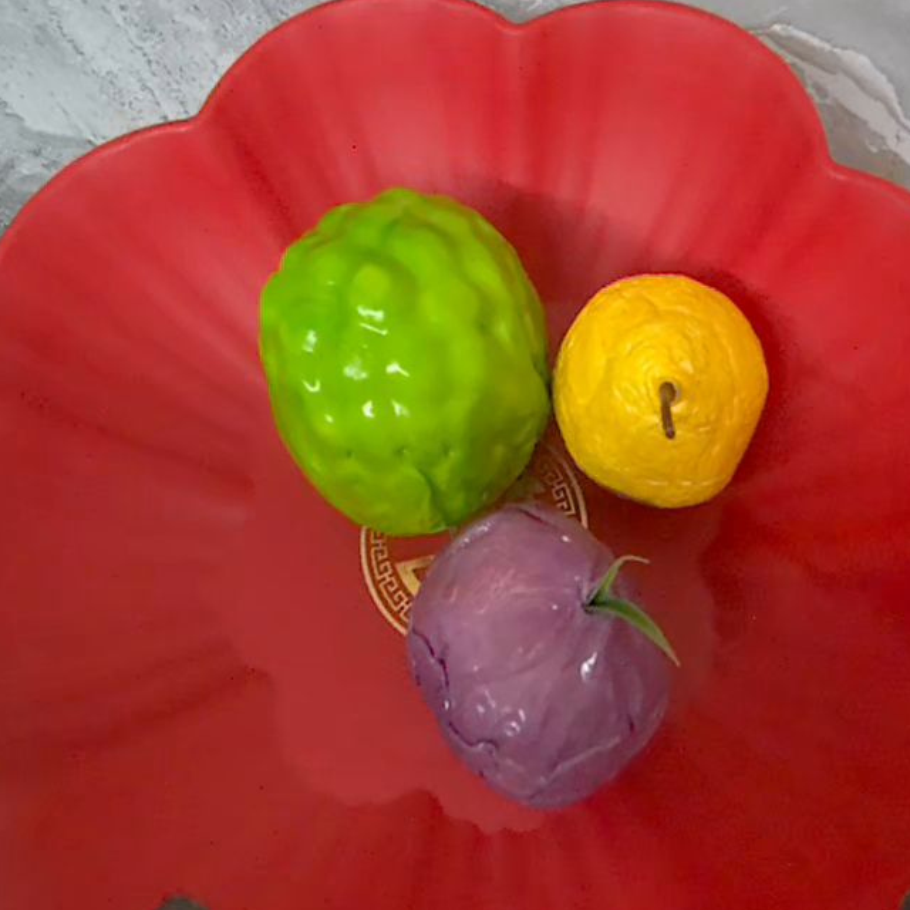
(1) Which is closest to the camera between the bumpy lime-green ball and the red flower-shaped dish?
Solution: The bumpy lime-green ball is in front.
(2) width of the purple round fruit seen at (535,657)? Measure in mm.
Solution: 41 millimeters, roughly.
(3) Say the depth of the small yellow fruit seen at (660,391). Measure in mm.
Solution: I'd estimate 195 millimeters.
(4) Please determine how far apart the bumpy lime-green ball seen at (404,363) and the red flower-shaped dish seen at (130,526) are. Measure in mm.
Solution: approx 99 millimeters
